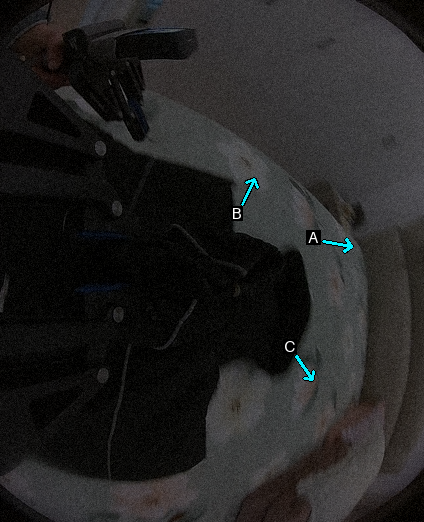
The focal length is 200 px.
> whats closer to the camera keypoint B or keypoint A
keypoint B
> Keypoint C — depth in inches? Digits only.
20.8
